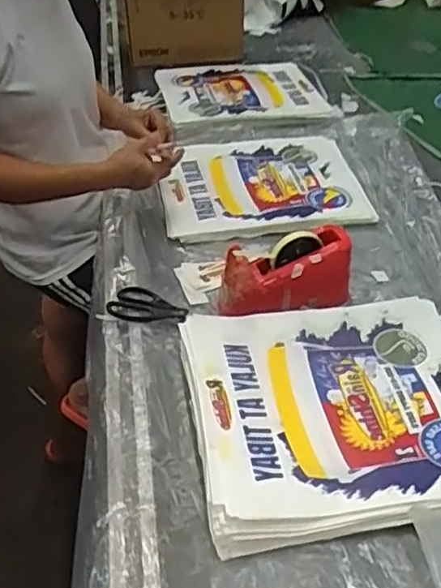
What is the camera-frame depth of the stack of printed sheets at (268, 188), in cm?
121.6
